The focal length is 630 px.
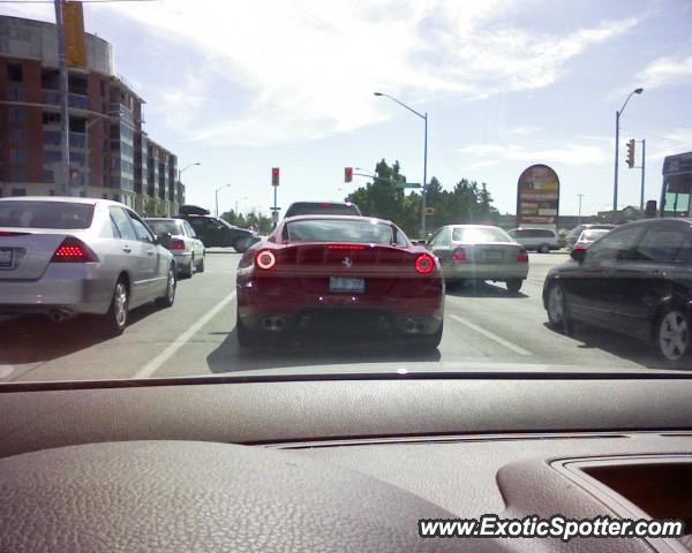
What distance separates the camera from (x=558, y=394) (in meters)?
2.95

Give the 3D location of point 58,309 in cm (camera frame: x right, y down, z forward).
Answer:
(-300, 34, 657)

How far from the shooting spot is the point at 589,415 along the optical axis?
110 inches

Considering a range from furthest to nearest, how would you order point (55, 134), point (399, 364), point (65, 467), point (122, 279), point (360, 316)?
point (55, 134), point (122, 279), point (360, 316), point (399, 364), point (65, 467)

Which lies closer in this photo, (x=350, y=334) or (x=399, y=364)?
(x=399, y=364)

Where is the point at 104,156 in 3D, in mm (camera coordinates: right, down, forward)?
(-28638, -14285, 74750)

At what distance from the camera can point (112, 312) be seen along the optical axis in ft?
23.8

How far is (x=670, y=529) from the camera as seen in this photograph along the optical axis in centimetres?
165

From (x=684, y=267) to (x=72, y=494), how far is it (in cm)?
618

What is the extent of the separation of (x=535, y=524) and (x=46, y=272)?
608 cm

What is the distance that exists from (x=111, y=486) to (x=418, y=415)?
5.14 feet

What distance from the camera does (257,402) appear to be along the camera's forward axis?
2707mm

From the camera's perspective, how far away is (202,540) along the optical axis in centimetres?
116

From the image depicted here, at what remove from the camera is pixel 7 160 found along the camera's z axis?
68000 millimetres

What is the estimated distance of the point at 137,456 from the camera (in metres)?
1.63

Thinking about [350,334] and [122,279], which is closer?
[350,334]

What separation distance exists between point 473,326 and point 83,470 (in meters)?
7.20

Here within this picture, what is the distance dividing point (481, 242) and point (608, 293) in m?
6.64

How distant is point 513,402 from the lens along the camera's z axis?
2.86 meters

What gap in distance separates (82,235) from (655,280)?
606 cm

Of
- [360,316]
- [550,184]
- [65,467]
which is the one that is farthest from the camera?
[550,184]

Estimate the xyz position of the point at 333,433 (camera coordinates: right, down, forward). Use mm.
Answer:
(-49, 642, 2572)

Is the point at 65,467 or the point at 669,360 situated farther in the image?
the point at 669,360
